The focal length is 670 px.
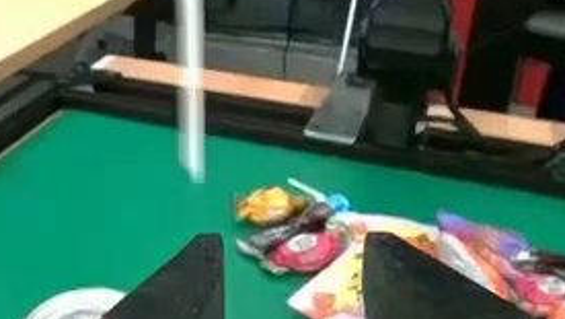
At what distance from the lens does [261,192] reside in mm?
565

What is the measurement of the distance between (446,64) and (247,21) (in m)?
3.03

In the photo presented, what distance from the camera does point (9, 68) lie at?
79.7 cm

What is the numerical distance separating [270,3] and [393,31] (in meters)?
3.03

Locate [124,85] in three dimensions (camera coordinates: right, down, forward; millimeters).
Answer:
(-184, -86, 753)

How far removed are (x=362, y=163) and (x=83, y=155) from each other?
0.27 m

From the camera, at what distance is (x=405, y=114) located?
64.1 centimetres

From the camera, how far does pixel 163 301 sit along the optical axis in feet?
0.26

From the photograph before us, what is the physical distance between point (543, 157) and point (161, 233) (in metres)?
0.36

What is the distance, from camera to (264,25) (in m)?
3.51

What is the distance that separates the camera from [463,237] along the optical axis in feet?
1.72

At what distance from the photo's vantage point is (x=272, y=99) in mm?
757

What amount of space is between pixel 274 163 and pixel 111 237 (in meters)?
0.19

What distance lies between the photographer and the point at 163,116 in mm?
700

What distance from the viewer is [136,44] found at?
2293 millimetres

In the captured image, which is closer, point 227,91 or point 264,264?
point 264,264

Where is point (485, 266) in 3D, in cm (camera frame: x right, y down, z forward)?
(13.5, 7.2, 46.6)

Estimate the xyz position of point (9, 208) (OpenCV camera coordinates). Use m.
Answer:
(-0.232, 0.042, 0.541)

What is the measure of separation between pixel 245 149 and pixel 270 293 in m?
0.22
